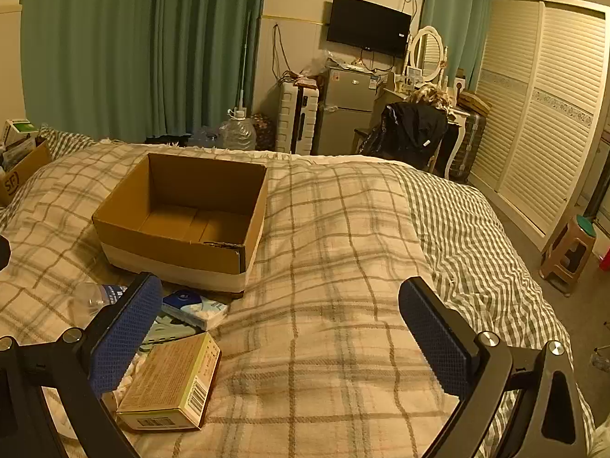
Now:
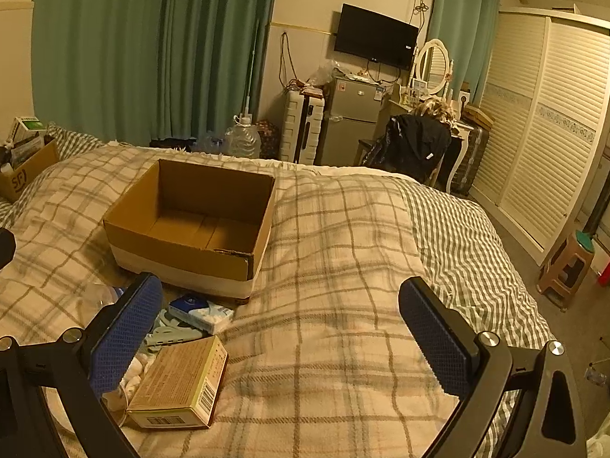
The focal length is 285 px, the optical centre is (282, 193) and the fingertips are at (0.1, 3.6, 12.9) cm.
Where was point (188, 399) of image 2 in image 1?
[177, 399]
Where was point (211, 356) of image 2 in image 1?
[202, 353]
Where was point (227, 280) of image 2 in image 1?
[219, 274]
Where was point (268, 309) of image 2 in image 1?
[262, 302]
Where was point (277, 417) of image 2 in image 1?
[271, 417]
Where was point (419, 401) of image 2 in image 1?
[423, 396]
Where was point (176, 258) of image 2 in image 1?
[167, 253]
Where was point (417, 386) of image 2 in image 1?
[421, 379]
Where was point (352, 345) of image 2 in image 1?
[350, 338]
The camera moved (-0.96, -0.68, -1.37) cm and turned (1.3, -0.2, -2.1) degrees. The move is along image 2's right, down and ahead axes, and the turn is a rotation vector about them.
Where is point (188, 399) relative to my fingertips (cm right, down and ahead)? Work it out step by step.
In image 1: (177, 399)
Lens distortion: too large to triangulate
Depth by eye ≈ 17.0 cm
Right of the camera ≈ -7.3 cm
Down from the camera ≈ 16.1 cm
Offset = (right, down, depth) - fingertips = (-7.3, 16.1, 17.0) - (0.1, 3.6, 12.9) = (-7.4, 12.5, 4.1) cm
Between the fingers? no
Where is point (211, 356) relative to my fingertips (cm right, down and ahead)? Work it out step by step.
In image 1: (202, 353)
Lens distortion: too large to triangulate
Depth by eye ≈ 23.1 cm
Right of the camera ≈ -6.6 cm
Down from the camera ≈ 15.4 cm
Offset = (right, down, depth) - fingertips = (-6.6, 15.4, 23.1) - (0.1, 3.6, 12.9) = (-6.7, 11.8, 10.2) cm
Between the fingers? no
